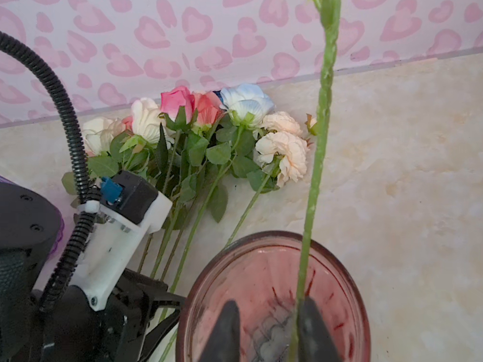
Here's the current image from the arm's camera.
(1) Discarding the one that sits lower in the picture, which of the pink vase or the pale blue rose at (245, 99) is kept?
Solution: The pale blue rose.
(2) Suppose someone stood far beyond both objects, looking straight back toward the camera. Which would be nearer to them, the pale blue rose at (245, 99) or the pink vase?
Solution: The pale blue rose.
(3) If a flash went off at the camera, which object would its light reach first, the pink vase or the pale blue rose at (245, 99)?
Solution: The pink vase.
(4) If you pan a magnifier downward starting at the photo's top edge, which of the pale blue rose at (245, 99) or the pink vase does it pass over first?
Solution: The pale blue rose.
